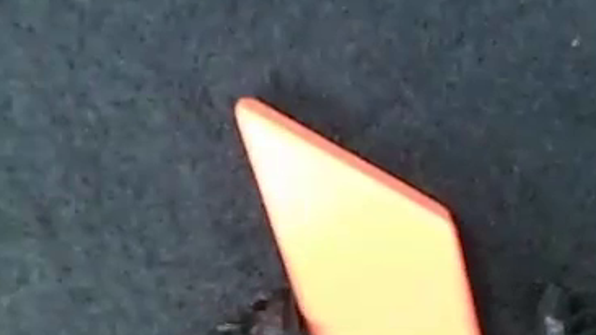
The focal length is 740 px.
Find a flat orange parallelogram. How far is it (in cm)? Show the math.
Location: (375, 288)
Edge pixels: (303, 315), (462, 262)
Apparent size = √((462 - 303)² + (315 - 262)²) = 168 px
True size ≈ 2.8 cm
Depth = focal length · true size / apparent size = 740 · 2.8 / 168 = 12.3 cm
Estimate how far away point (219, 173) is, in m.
0.115
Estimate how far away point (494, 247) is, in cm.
12.0
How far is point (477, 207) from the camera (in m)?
0.117
